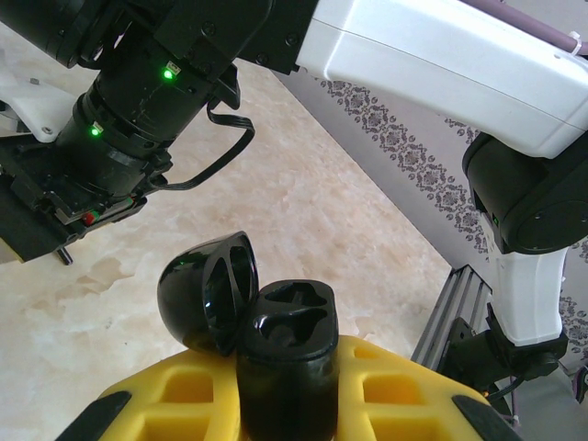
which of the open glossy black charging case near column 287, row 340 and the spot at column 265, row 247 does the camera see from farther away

The spot at column 265, row 247

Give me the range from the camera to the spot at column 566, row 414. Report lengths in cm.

62.0 centimetres

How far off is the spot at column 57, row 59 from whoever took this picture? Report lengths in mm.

184 millimetres

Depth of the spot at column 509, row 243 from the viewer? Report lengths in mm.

264 millimetres

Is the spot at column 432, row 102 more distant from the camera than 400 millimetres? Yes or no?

No

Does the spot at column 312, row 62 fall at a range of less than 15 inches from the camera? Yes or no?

Yes

